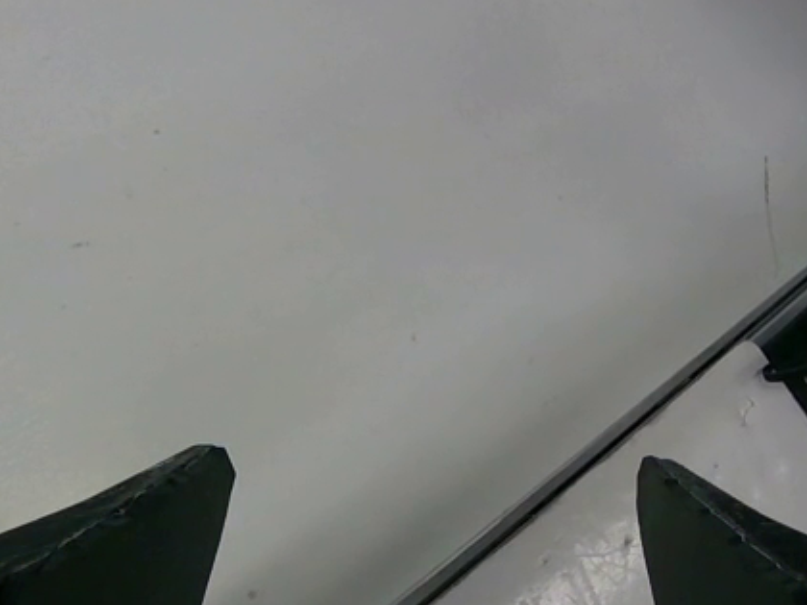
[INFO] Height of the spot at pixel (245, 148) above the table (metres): 0.00
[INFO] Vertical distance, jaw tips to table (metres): 0.24
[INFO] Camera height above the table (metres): 0.39
